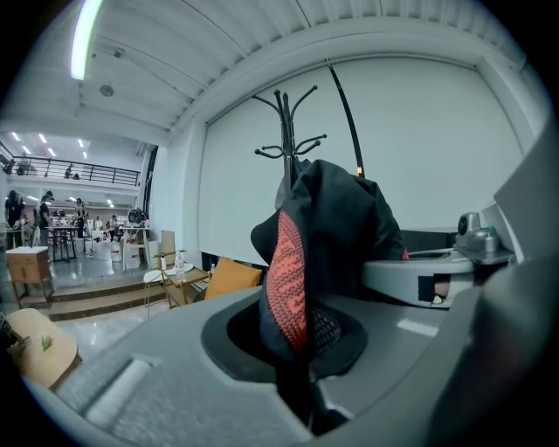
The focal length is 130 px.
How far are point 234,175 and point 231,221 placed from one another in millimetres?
465

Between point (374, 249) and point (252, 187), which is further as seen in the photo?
point (252, 187)

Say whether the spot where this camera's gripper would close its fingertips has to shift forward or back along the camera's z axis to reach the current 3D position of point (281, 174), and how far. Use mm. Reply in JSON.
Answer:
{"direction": "forward", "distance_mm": 867}

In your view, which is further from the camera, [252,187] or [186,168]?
[186,168]

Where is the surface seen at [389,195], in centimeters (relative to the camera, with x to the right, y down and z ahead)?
(63.3, -14.8, 62.5)

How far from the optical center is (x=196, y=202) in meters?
1.554

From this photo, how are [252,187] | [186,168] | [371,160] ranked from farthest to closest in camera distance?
[186,168] > [252,187] > [371,160]

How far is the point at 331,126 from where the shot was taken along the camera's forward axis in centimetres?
78.6

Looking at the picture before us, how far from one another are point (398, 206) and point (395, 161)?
27.2 cm

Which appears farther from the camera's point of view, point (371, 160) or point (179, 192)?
point (179, 192)

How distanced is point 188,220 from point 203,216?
0.208 meters

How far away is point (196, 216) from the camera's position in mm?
1565

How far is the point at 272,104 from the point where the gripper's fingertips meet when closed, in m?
0.737

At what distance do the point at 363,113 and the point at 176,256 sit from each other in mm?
1701

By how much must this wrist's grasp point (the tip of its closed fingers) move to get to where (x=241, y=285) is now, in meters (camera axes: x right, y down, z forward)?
(-0.245, 0.356, 0.650)

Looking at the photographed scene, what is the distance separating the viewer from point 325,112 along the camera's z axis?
2.634ft

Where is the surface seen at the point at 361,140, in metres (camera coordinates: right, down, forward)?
(0.528, -0.516, 0.695)

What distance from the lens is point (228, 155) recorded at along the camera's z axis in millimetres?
1314

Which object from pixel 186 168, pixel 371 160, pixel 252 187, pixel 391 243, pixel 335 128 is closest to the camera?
pixel 391 243

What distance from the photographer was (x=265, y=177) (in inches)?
41.35

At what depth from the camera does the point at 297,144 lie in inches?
35.85

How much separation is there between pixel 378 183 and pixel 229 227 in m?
1.267

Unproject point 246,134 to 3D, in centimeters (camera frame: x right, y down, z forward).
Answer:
(-33.4, -88.1, 119.0)

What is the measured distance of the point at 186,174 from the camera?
144.5 cm

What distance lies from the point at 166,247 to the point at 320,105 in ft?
8.806

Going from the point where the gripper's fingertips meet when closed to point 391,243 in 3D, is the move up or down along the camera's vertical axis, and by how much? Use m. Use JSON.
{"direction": "up", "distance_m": 0.029}

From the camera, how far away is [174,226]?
5.142ft
